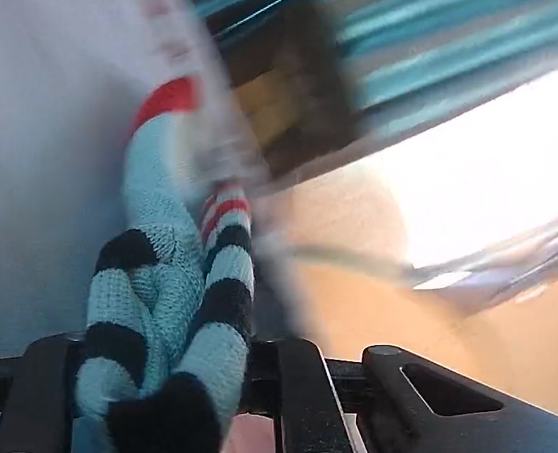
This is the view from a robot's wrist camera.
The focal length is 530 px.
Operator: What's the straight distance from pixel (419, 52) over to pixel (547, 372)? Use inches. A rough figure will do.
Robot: 58 in.
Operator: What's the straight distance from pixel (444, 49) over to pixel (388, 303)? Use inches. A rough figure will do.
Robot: 35 in.
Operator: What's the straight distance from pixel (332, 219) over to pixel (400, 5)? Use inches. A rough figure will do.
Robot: 28 in.
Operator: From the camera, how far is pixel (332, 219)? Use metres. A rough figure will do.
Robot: 1.76 m.
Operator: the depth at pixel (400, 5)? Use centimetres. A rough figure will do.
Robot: 138 cm.
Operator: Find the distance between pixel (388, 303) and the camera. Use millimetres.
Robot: 1847 mm.
